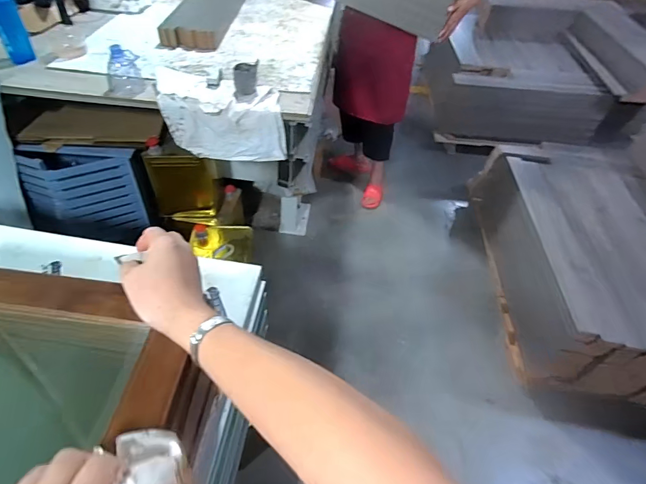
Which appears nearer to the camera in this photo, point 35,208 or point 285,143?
point 285,143

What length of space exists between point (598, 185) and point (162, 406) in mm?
1891

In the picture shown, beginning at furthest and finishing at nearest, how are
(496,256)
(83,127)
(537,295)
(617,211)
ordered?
1. (496,256)
2. (617,211)
3. (537,295)
4. (83,127)

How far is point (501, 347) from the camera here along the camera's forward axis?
60.75 inches

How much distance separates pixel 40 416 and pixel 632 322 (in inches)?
70.49

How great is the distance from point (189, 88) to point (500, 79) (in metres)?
2.072

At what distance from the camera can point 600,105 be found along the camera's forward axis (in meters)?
2.311

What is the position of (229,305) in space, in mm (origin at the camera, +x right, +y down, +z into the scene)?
(-157, 104, 654)

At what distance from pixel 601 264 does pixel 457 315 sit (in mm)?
495

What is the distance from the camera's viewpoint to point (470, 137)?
252.4 centimetres

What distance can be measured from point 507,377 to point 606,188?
88.0 centimetres

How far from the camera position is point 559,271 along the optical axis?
1.355m

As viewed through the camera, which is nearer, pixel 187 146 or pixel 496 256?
pixel 187 146

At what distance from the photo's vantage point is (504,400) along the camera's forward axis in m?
1.449

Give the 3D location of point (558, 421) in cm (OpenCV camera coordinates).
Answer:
(76.6, 58.4, 141.4)

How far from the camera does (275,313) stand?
5.438ft

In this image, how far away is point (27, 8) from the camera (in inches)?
47.35

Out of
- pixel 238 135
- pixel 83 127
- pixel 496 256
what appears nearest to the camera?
pixel 238 135

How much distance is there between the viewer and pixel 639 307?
4.275ft

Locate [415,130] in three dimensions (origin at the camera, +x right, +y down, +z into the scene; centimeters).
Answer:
(60.3, -74.4, 263.0)

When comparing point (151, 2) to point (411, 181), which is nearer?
point (151, 2)

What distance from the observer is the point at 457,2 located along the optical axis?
1.297m

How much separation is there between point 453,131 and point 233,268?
2.286m
